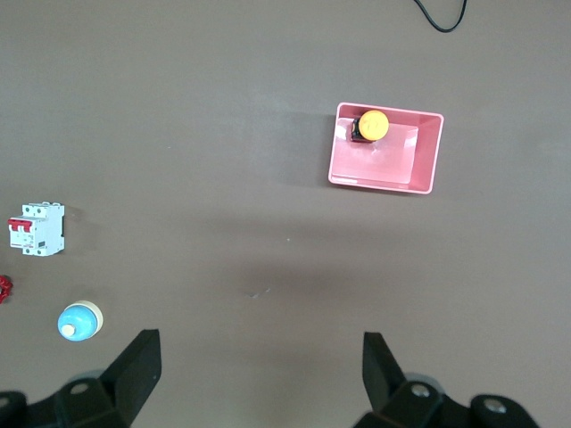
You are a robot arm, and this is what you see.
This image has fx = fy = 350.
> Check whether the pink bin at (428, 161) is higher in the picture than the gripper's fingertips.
yes
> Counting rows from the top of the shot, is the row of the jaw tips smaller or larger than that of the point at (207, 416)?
smaller
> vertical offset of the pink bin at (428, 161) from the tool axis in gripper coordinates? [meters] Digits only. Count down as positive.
-0.097
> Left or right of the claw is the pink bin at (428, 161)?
right
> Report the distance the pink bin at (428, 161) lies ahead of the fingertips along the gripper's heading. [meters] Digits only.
0.335
